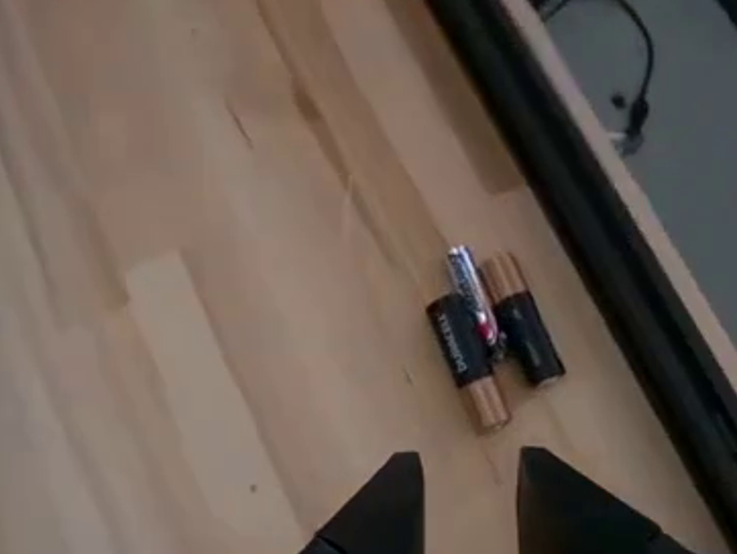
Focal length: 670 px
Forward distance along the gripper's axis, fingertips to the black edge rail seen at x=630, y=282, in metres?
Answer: 0.131
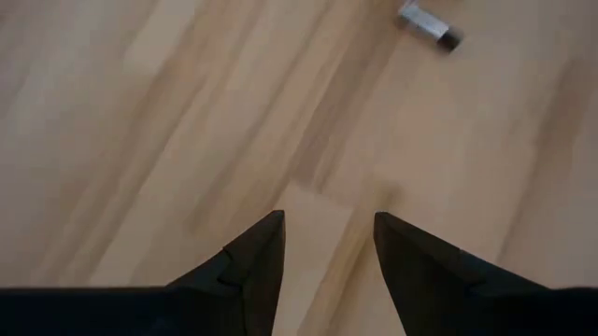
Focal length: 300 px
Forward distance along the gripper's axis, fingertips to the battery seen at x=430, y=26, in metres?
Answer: 0.117
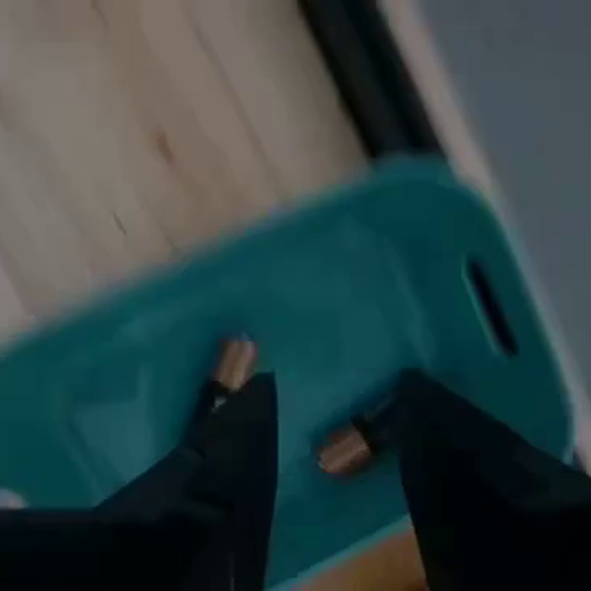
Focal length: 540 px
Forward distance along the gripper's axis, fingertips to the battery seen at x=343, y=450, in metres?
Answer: 0.068
